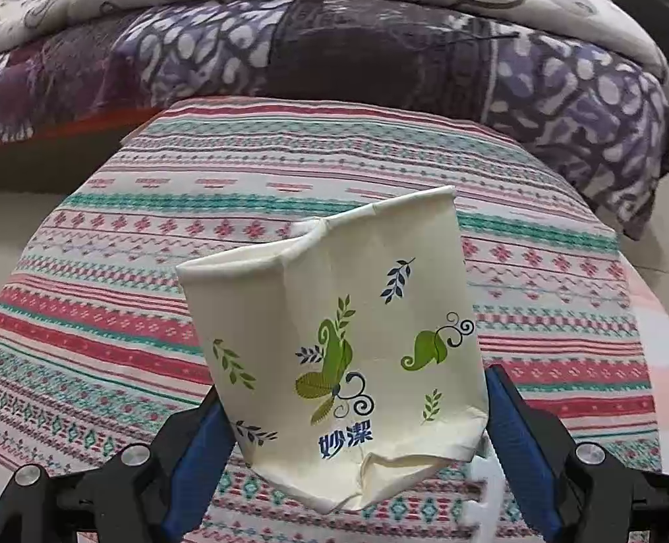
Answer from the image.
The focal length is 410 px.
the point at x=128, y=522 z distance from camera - 5.4 centimetres
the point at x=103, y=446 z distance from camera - 23.0 centimetres
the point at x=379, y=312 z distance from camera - 10.2 centimetres
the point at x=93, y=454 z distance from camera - 22.5 centimetres
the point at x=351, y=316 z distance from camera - 10.0 centimetres
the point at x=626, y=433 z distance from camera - 21.3 centimetres
